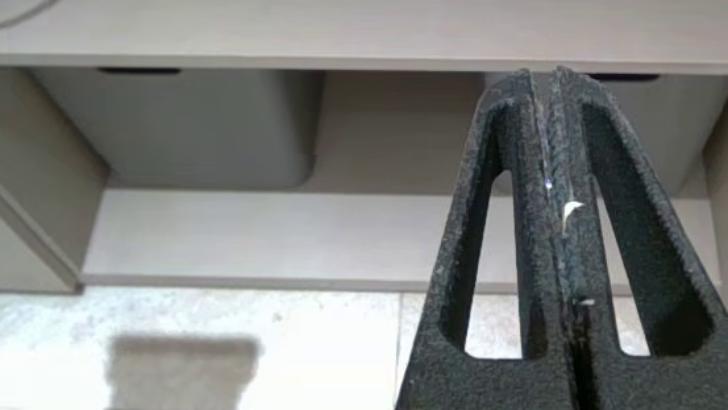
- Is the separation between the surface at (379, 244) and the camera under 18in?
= Nope.
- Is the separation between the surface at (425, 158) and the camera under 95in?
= Yep.
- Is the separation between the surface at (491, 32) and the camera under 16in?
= Nope.
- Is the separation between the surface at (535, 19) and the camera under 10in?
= Nope.
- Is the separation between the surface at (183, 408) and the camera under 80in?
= Yep.
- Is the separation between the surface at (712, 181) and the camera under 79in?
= Yep.
